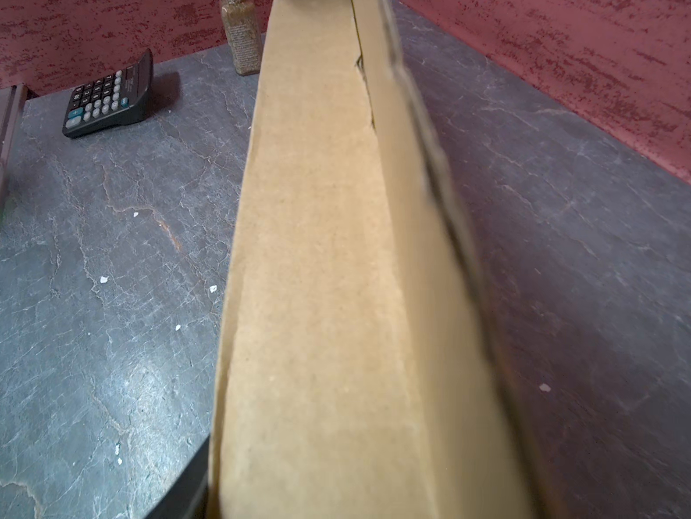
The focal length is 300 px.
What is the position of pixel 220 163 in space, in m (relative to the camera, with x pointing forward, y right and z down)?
(0.362, -0.161, -0.115)

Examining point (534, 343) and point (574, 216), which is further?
point (574, 216)

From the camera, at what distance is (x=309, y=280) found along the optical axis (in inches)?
3.35

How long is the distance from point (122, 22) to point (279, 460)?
712mm

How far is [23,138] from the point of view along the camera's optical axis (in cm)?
38.3

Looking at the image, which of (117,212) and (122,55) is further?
(122,55)

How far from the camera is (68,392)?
0.225 m

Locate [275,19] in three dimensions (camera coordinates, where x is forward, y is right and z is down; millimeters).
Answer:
(166, -42, -132)

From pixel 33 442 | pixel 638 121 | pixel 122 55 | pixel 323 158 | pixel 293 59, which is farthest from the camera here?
pixel 122 55

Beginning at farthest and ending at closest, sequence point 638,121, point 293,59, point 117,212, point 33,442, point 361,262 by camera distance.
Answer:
point 638,121
point 117,212
point 33,442
point 293,59
point 361,262

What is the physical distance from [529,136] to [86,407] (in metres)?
0.533

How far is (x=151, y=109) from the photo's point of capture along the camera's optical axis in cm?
42.0

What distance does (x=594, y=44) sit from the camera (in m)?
0.393

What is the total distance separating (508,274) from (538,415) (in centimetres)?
11.0

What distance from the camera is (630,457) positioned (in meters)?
0.223

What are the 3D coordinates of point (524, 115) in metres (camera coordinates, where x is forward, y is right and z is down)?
(0.412, 0.234, -0.179)

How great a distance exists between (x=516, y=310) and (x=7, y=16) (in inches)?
31.36

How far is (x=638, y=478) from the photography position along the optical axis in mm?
217

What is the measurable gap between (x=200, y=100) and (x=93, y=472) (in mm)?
444

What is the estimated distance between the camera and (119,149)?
374 millimetres

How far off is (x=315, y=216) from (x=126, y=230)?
1.037 feet

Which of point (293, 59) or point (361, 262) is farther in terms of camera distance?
point (293, 59)

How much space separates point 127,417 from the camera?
0.717 feet
